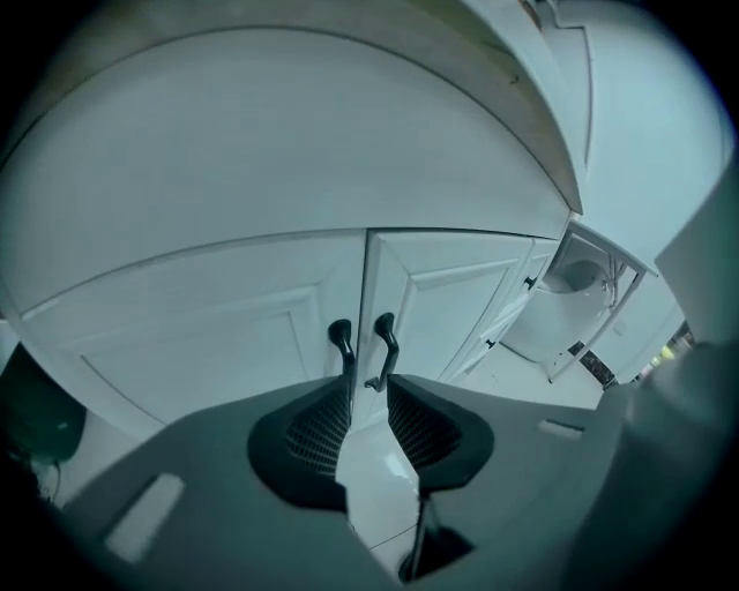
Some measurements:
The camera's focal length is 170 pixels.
The camera depth at the spot at column 449, row 279 is 0.156 meters.
The spot at column 390, row 174 sits 0.075 meters from the camera.
From the viewpoint of this photo, the closed cabinet door at pixel column 462, row 300 is 0.197 meters away.
Relative to the camera, the spot at column 373, row 224 sits at a depth of 0.088 meters.
Seen from the camera, the spot at column 504, row 394 lies at a depth of 0.647 meters.
From where the picture was taken, the spot at column 417, row 136 is about 0.066 meters away.
When the spot at column 377, row 157 and the spot at column 229, row 383 are compared by distance to the camera, the closer is the spot at column 377, row 157.
